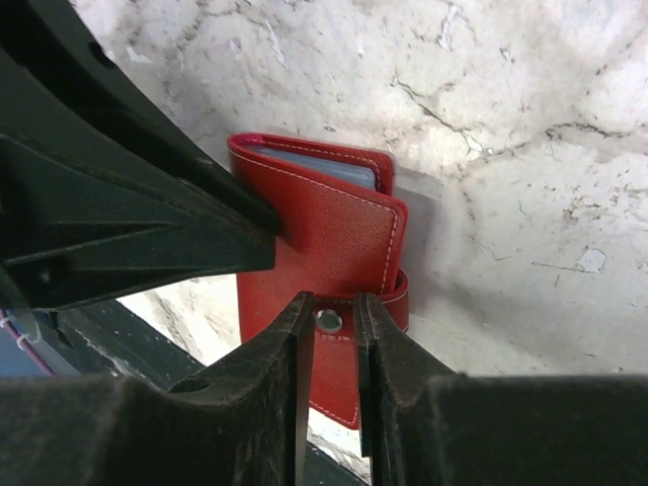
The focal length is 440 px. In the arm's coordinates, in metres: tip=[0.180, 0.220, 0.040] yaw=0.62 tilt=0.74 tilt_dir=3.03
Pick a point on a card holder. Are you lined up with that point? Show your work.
Card holder: at (338, 243)
Where the gripper would land if lowered straight down: (353, 287)
Error right in the picture ≈ -0.006 m
Error up in the picture ≈ 0.015 m
Picture right, in the arm's axes = (cos(yaw), sin(yaw)) = (cos(0.62), sin(0.62)) = (0.814, 0.581)
Picture up, in the arm's axes = (-sin(yaw), cos(yaw)) = (-0.581, 0.814)
Move = error right × picture right + error up × picture up = -0.006 × (0.814, 0.581) + 0.015 × (-0.581, 0.814) = (-0.014, 0.009) m
New position = tip + move = (0.180, 0.220) + (-0.014, 0.009) = (0.166, 0.229) m
Length of the move = √((-0.014)² + 0.009²) = 0.017 m
Lined up (within 0.02 m)? 0.017 < 0.02, so yes
